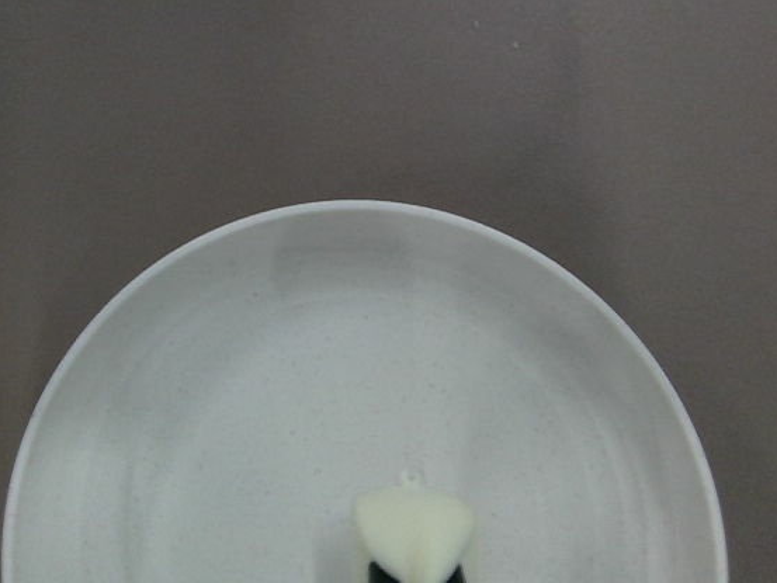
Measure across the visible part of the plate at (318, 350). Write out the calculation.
Actual size ≈ 17.3 cm
Edges: (45, 391), (673, 391)
Apparent size = 673 − 45 = 628 px
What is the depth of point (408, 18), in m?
0.21
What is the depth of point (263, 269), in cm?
19.8
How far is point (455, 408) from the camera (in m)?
0.20
